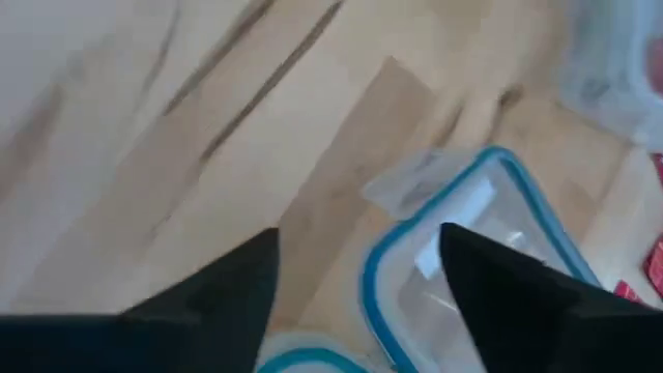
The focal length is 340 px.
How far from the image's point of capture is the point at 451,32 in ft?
0.773

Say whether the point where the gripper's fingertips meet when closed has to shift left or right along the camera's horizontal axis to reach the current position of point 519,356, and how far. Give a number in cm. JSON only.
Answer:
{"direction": "right", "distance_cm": 2.7}

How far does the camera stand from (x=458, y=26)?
23.8 centimetres

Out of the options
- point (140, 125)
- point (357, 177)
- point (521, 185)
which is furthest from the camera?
point (521, 185)

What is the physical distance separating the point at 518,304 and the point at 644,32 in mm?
368

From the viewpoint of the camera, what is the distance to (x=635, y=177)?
0.294 m

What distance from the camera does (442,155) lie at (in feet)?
0.766

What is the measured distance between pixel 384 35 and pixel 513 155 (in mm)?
131

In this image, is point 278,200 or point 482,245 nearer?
point 482,245

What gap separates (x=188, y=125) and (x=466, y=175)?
0.608 ft

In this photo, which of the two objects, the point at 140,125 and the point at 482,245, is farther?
the point at 140,125

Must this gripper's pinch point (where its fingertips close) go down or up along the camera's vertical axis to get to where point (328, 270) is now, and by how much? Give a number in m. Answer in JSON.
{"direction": "down", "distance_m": 0.033}

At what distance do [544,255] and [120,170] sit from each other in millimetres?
299

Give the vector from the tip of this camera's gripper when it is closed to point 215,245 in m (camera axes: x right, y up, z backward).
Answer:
(-0.073, -0.013, -0.077)

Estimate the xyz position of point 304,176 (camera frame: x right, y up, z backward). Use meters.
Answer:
(-0.015, 0.007, -0.202)

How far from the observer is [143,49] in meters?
0.176

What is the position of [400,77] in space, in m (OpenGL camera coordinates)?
(0.047, 0.073, -0.223)

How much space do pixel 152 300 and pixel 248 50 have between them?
0.542ft

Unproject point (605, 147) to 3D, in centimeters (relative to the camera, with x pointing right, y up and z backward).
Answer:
(23.4, 3.4, -28.2)

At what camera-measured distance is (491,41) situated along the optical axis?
246mm

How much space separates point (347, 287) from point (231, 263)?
0.482 ft

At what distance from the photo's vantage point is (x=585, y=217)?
0.904ft

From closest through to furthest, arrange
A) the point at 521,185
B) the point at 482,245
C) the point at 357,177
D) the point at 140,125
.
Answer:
the point at 482,245
the point at 140,125
the point at 357,177
the point at 521,185

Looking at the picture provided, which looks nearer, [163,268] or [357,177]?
[163,268]

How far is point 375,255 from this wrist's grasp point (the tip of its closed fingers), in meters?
0.113

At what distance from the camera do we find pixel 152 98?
17.7cm

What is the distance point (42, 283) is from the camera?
16.1cm
